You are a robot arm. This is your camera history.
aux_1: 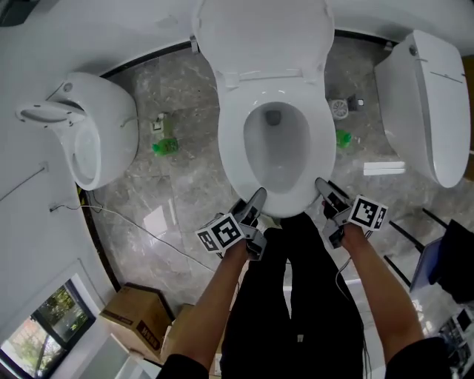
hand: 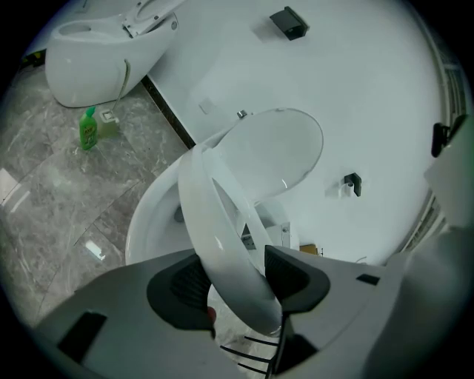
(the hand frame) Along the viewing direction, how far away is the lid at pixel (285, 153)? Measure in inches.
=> 16.2 inches
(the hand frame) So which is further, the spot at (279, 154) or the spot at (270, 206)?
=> The spot at (270, 206)
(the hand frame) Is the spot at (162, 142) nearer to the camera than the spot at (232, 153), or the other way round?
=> The spot at (232, 153)
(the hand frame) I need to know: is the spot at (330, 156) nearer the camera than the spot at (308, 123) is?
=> No
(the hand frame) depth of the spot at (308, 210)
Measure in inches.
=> 35.7 inches
